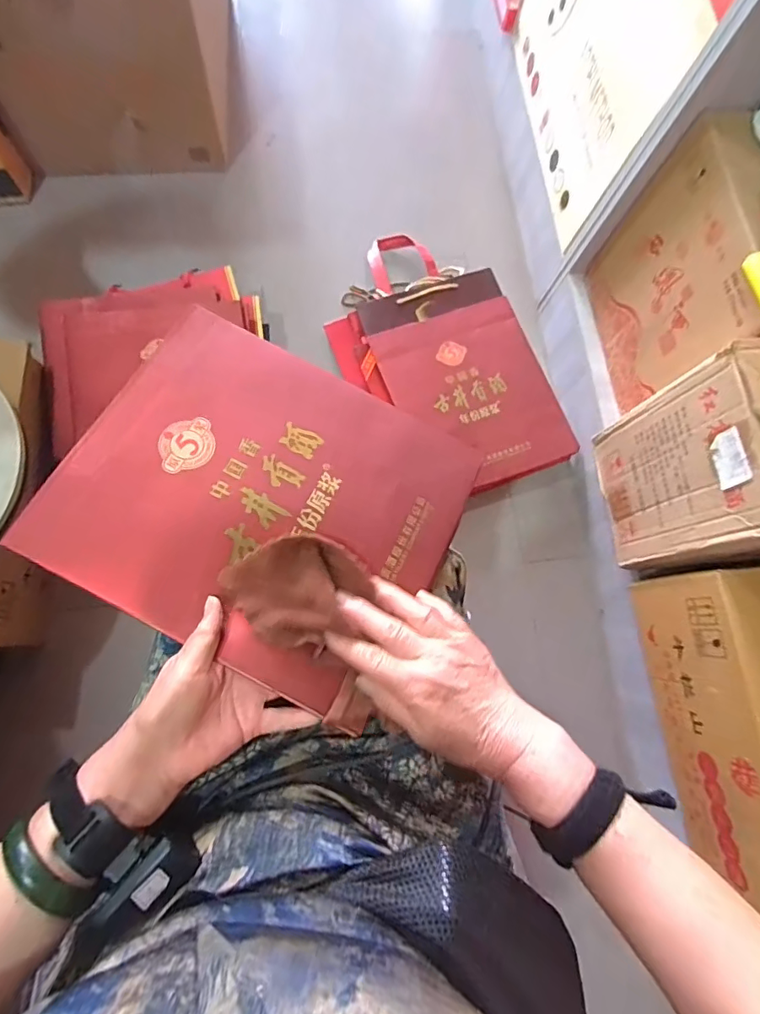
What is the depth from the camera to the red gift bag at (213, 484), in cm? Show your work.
Opposite edges: (99, 414), (429, 588)
True span across the line of sight ~ 31.6 cm
Span in pixels = sqrt((429 - 99)**2 + (588 - 414)**2) = 373 px
Focal length ~ 510 px
Distance = focal length * true span / span in pixels = 510 * 31.6 / 373 = 43.2 cm
